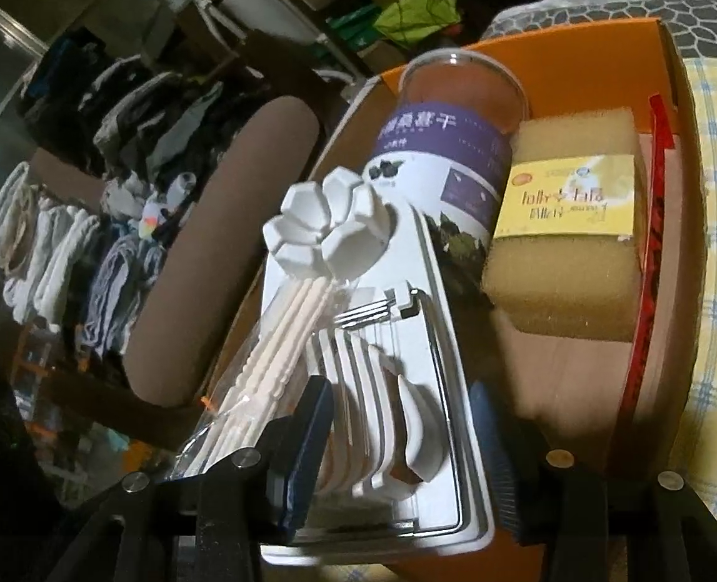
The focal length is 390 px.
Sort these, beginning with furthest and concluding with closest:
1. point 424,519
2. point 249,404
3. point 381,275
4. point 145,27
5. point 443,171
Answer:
point 145,27 > point 443,171 > point 381,275 > point 249,404 > point 424,519

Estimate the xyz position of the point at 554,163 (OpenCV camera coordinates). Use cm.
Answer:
(10.2, -6.8, 17.7)

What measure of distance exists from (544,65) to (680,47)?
0.567 feet

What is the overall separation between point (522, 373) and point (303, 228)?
145 millimetres

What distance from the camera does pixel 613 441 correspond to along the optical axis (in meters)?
0.15

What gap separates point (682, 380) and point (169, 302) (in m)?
0.76

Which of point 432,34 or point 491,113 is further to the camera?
point 432,34

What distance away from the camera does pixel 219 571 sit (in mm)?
47

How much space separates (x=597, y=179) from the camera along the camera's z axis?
0.15 metres

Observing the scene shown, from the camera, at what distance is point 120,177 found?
2.594 ft

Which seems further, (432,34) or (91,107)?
(432,34)

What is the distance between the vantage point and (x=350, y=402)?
122mm

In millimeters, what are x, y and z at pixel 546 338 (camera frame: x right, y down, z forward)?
(108, 28, 202)

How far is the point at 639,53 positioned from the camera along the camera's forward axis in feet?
0.50

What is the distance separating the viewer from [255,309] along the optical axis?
26.2 cm

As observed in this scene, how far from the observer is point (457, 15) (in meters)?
0.95

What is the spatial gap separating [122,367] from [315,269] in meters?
0.74

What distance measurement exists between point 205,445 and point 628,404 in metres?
0.19

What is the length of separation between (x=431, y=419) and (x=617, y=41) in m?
0.24

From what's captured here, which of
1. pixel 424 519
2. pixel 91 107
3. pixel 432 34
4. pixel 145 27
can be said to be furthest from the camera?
pixel 145 27

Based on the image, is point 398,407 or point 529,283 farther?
point 529,283

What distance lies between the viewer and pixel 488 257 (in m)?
0.18

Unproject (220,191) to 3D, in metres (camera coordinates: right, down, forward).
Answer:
(-0.282, -0.198, 0.726)
